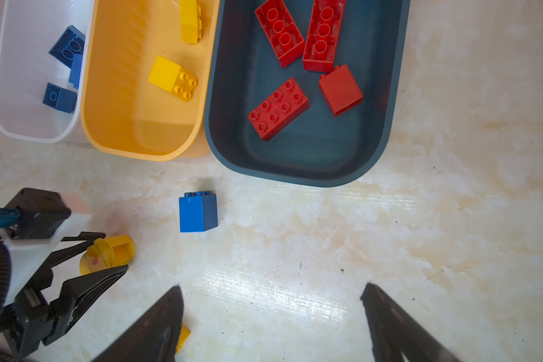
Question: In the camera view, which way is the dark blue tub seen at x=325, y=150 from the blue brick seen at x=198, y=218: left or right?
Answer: right

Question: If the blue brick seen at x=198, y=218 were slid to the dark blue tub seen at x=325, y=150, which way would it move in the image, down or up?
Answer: up

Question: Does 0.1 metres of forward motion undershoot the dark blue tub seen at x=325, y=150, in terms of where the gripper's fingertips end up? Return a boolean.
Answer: true

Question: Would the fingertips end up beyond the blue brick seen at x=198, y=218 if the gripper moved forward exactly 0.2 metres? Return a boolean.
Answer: true

